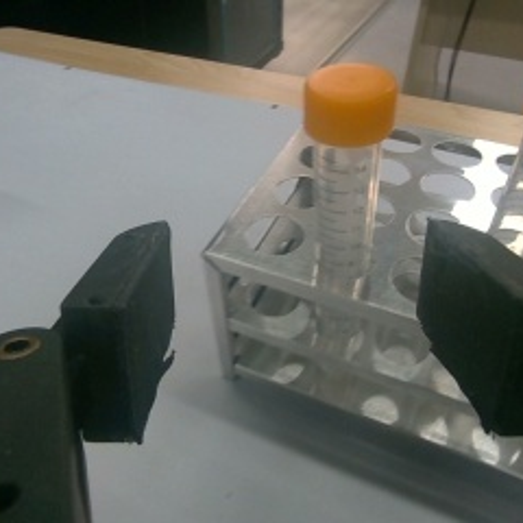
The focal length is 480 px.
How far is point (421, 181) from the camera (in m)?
0.168
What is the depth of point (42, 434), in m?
0.055
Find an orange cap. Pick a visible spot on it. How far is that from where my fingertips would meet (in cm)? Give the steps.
Where the fingertips would meet: pixel (300, 289), depth ≈ 11.2 cm
Orange cap: pixel (351, 90), depth ≈ 10.1 cm
Forward = object depth − fingertip depth = 10.1 − 11.2 = -1.1 cm
Right of the fingertips ≈ 1.0 cm
Down from the fingertips ≈ -4.3 cm
Distance = √(forward² + right² + down²) = √((-1.1)² + 1.0² + (-4.3)²) = 4.5 cm
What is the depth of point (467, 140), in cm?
18.7
